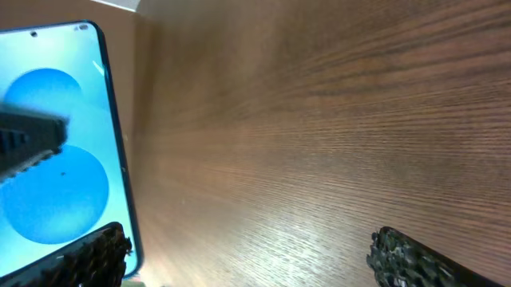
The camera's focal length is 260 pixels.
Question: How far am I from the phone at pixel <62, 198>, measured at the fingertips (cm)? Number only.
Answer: 12.1

